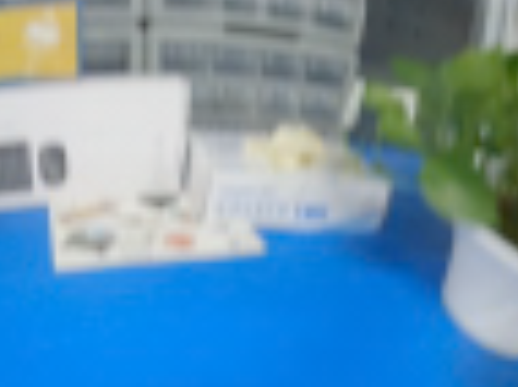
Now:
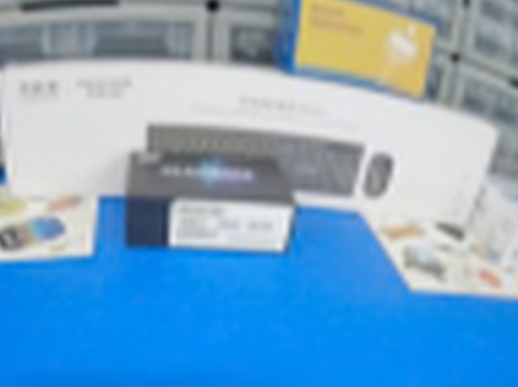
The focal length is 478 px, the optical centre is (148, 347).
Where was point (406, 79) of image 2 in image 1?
[55, 64]
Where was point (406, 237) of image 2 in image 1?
[90, 216]
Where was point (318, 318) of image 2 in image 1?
out of view
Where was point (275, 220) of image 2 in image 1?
out of view
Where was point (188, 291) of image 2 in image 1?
out of view
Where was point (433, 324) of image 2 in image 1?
[59, 298]
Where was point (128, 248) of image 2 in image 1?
out of view
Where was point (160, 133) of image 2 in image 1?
out of view
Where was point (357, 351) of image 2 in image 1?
out of view
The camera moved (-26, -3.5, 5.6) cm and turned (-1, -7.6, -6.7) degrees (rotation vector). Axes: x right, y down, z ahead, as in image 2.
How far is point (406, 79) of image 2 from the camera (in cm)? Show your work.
Match in image 1: (55, 64)
Lens distortion: too large to triangulate
Depth by eye ≈ 36.4 cm
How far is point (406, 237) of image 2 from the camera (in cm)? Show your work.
Match in image 1: (90, 216)
Lens distortion: too large to triangulate
Depth by eye ≈ 45.1 cm
